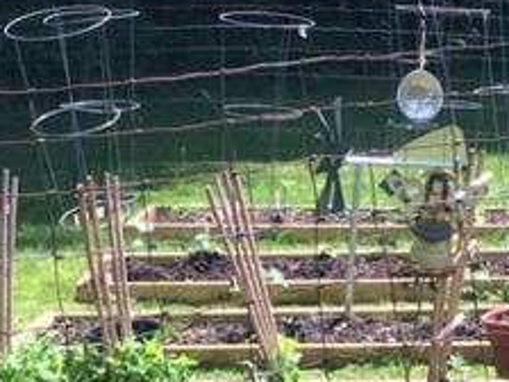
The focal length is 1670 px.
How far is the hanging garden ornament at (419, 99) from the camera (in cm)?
674.0
